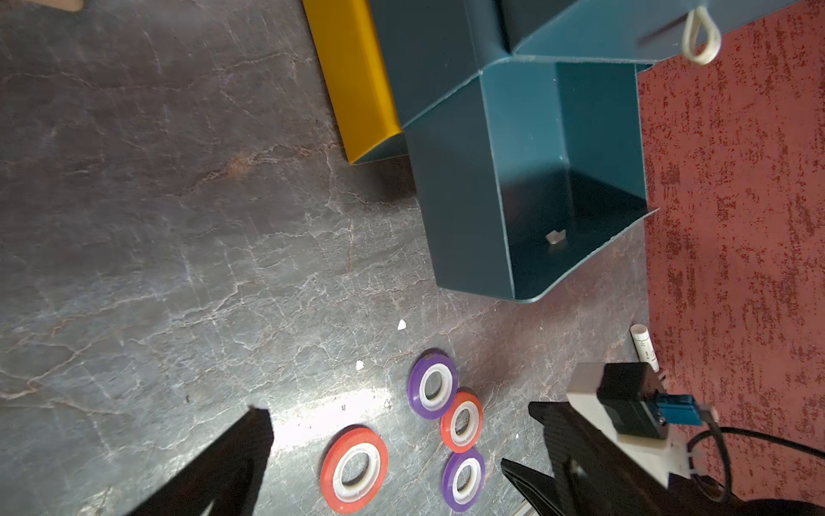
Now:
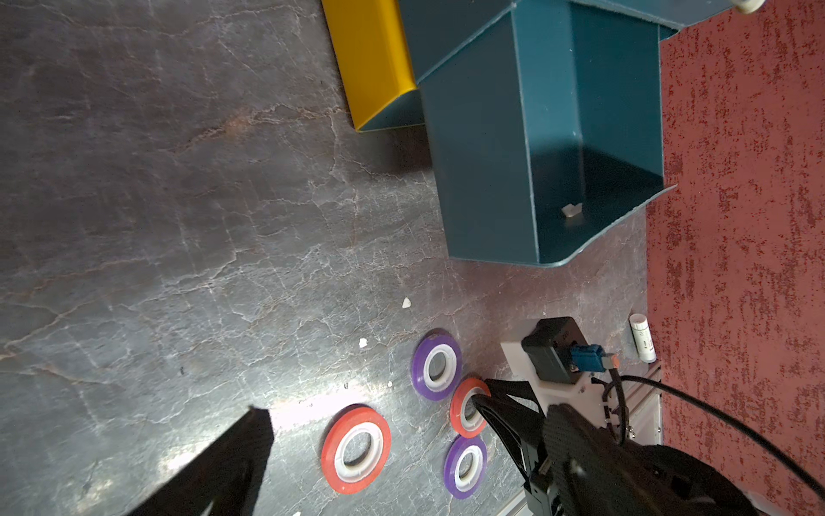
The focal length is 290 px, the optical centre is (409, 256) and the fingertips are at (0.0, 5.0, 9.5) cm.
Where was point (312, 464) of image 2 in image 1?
[311, 485]
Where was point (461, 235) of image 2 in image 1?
[446, 269]
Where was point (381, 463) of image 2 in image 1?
[379, 482]
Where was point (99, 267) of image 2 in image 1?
[111, 306]
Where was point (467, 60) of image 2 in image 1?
[444, 113]
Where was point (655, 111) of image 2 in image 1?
[635, 137]
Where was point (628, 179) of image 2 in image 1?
[614, 202]
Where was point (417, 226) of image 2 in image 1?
[411, 250]
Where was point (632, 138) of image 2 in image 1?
[614, 163]
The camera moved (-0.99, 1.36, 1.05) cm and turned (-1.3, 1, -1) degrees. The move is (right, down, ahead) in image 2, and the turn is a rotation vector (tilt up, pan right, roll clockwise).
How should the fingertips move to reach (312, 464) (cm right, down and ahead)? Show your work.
Same point in image 1: (311, 485)
Lens distortion: small, but non-square pixels can throw off triangulation
Depth ≈ 20.4 cm
Right of the camera ≈ -6.8 cm
Down from the camera ≈ 13.8 cm
From the fingertips = (right, down, depth) − fingertips = (-6.8, 13.8, 20.4) − (0.0, 5.0, 9.5) = (-6.8, 8.8, 10.9) cm
Would closing now pinch that exact spot? no
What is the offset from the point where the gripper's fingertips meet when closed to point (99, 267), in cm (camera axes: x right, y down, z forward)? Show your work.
Same point in image 1: (111, 306)
Lens distortion: small, but non-square pixels can throw off triangulation
Depth ≈ 14.3 cm
Right of the camera = (x − centre x) × depth ÷ focal length = (99 − 409) × 14.3 ÷ 290 = -15.3 cm
Down from the camera = (y − centre y) × depth ÷ focal length = (267 − 256) × 14.3 ÷ 290 = 0.5 cm
From the fingertips = (right, down, depth) − fingertips = (-15.3, 0.5, 14.3) − (0.0, 5.0, 9.5) = (-15.3, -4.5, 4.8) cm
Would closing now pinch that exact spot? no
